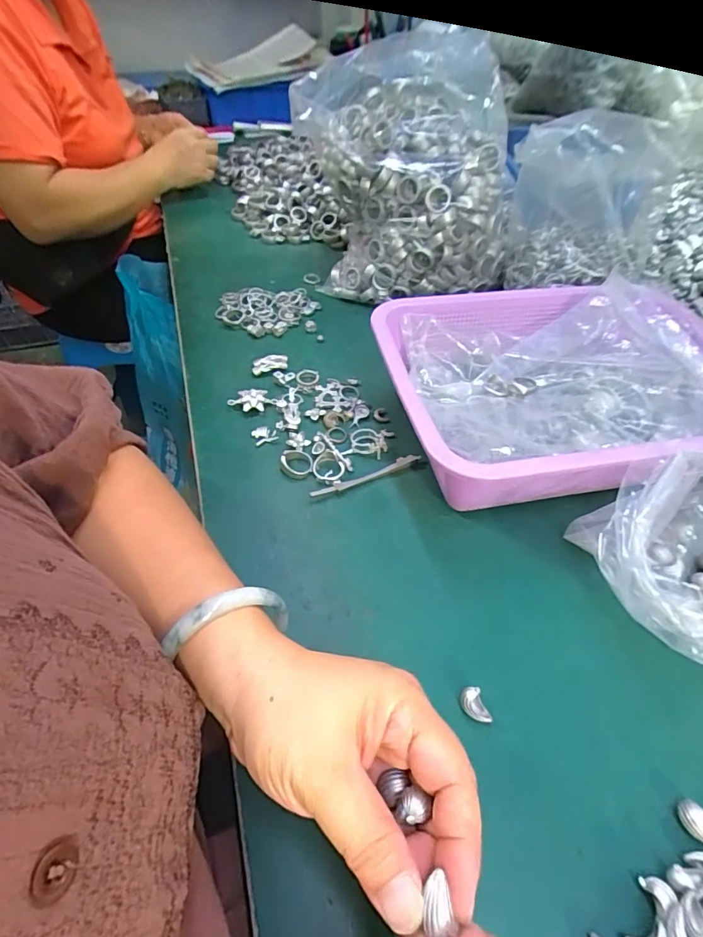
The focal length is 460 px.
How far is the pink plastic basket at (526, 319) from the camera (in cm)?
40.1
